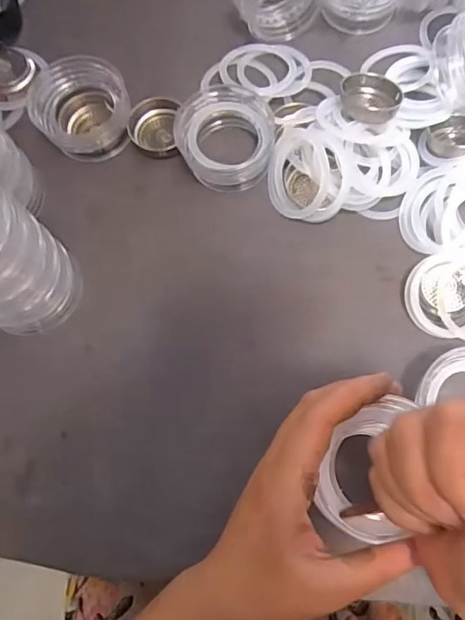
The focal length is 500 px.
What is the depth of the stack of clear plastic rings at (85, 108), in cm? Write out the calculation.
Edge pixels: (78, 55), (78, 159)
Physical size ≈ 7.6 cm
Size in pixels = 159 − 55 = 104 px
Depth = focal length × physical size ÷ size in pixels = 500 × 7.6 ÷ 104 = 36.5 cm
